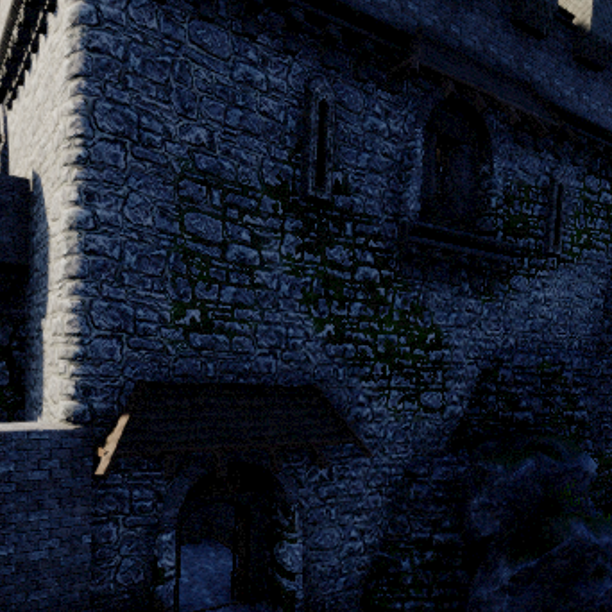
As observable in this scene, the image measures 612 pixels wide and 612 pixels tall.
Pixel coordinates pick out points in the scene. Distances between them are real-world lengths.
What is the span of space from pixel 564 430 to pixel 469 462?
4.64 metres

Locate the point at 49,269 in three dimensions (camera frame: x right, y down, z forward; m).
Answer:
(-5.37, -0.68, 12.21)

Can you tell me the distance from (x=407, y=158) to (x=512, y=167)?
430 centimetres

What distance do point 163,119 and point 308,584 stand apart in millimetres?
10898

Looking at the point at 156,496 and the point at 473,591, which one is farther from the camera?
the point at 473,591

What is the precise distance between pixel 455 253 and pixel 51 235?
10.1 meters

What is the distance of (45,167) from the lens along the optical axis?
1283 centimetres

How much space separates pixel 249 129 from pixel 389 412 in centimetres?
760

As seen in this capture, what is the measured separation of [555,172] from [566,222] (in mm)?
1661

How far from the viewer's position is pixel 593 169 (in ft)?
66.2

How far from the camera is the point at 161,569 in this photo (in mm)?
10966

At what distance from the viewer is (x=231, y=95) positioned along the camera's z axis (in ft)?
42.0

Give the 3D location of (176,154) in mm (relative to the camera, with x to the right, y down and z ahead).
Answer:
(-2574, -2885, 12009)

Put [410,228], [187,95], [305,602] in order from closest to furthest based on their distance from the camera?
[187,95]
[305,602]
[410,228]

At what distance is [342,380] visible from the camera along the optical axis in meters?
14.1

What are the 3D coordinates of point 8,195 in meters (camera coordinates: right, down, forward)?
(-7.12, -2.51, 14.24)

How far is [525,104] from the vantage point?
55.0 feet

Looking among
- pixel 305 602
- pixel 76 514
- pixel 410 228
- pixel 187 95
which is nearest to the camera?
pixel 76 514

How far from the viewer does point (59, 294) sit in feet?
36.9

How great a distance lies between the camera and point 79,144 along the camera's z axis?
11125 millimetres

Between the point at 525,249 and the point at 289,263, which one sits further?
the point at 525,249

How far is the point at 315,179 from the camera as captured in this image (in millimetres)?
13782

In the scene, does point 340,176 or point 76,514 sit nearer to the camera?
point 76,514
